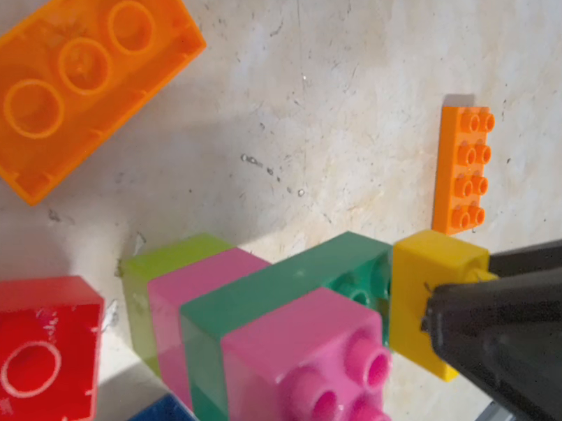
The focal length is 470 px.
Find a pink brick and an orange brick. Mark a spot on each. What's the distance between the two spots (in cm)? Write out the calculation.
Pink brick: at (306, 359), depth ≈ 9.0 cm
Orange brick: at (45, 94), depth ≈ 11.3 cm
Offset in the image plane ≈ 7.9 cm
Depth offset = 11.3 - 9.0 = 2.3 cm
Distance = √(offset in the image plane² + depth offset²) = √(7.9² + 2.3²) = 8.2 cm
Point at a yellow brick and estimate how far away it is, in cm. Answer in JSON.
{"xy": [436, 260], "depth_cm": 11.5}
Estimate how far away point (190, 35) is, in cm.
13.1
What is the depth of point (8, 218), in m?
0.122
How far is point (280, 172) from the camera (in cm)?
17.8
